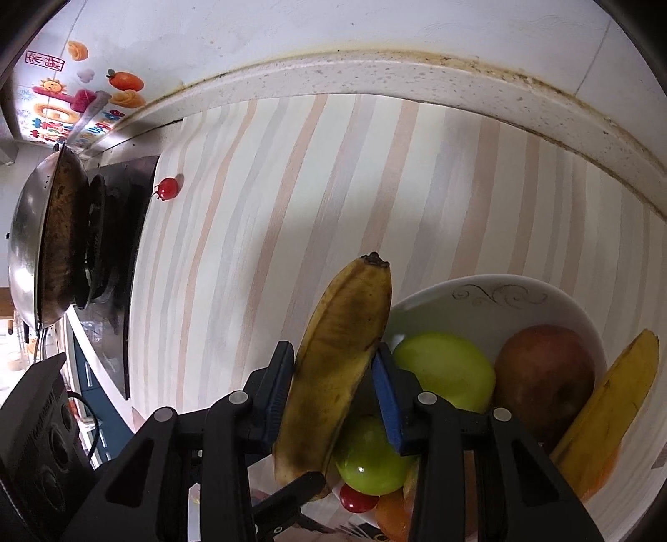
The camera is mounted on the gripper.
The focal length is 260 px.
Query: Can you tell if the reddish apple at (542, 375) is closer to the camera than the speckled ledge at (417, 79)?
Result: Yes.
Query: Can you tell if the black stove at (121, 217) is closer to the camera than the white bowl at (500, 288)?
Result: No.
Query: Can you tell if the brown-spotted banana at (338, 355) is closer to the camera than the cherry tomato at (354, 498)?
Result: Yes.
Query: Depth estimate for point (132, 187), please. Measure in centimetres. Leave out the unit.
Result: 29.7
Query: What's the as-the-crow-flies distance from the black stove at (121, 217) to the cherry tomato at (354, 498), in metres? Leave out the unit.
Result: 0.463
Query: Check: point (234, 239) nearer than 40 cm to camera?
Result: Yes.
